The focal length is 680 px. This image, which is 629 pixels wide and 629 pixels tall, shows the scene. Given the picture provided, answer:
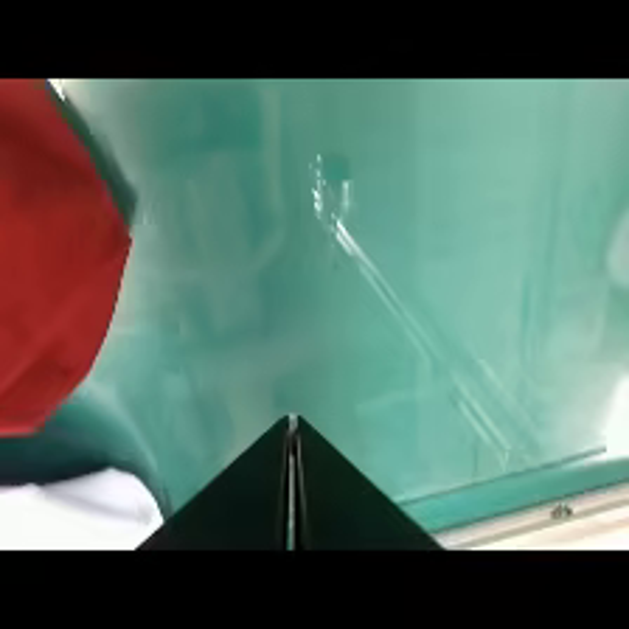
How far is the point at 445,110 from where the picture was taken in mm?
196

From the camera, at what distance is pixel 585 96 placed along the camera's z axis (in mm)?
202

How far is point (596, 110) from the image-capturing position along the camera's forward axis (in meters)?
0.205

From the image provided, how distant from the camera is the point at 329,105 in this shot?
0.190m

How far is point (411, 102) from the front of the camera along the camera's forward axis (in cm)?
19.3
